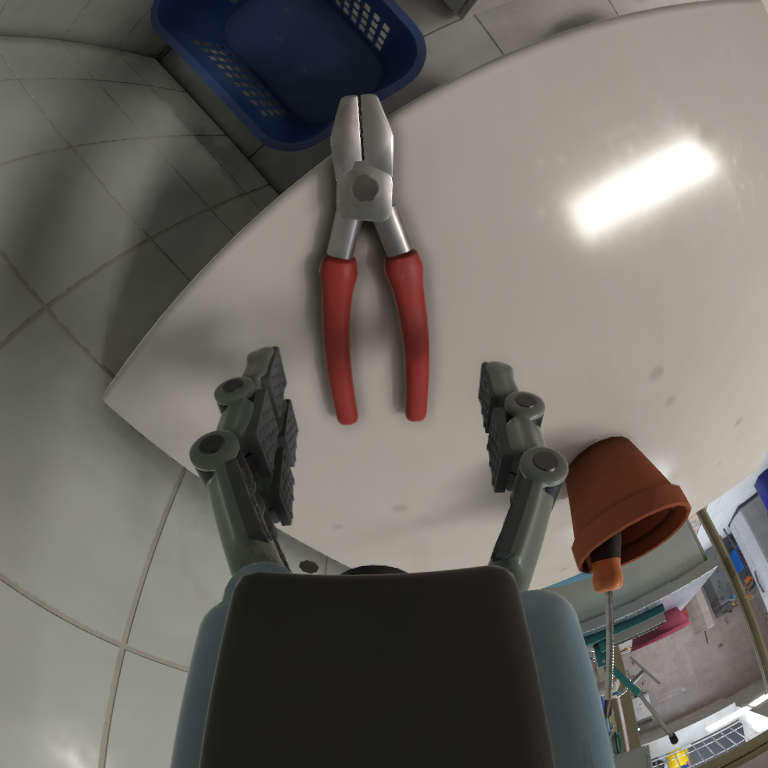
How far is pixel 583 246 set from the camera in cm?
15.4

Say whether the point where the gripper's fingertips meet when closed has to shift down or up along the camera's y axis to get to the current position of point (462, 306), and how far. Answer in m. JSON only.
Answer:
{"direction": "up", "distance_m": 0.043}

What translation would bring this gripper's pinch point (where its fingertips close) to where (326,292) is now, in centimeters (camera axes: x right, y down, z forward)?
(-2.6, -4.5, 1.0)

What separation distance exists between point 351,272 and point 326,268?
0.011 meters

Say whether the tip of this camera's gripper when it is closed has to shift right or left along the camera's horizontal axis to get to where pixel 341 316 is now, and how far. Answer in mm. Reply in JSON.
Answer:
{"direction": "left", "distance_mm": 20}

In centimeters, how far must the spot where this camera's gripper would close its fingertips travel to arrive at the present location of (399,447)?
10.2

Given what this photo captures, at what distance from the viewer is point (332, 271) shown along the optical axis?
14.9 centimetres

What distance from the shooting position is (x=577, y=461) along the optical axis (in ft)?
0.822

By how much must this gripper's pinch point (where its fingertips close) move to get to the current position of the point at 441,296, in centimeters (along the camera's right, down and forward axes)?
(2.9, -4.8, 2.7)

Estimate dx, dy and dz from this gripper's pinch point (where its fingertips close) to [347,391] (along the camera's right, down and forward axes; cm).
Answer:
(-2.0, 0.0, 4.7)

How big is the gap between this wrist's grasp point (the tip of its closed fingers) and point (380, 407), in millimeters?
72

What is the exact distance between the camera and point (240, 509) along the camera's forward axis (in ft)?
0.233

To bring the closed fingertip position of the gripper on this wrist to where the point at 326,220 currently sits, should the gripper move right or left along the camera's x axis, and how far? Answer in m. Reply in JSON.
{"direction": "left", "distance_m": 0.026}

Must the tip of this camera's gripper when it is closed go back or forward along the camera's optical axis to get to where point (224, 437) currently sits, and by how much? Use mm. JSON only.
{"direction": "back", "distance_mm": 55}

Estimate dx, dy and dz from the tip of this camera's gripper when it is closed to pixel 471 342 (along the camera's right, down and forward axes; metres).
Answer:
(0.048, -0.026, 0.044)

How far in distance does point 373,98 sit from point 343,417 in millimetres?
163

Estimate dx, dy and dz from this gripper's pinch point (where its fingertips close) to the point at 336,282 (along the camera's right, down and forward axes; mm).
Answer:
(-21, -48, 6)

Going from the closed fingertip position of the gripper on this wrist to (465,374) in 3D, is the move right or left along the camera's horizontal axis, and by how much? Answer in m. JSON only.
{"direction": "right", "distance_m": 0.047}

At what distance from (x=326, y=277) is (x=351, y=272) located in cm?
1.1

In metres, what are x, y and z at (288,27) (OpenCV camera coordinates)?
(-0.246, -0.919, 0.562)
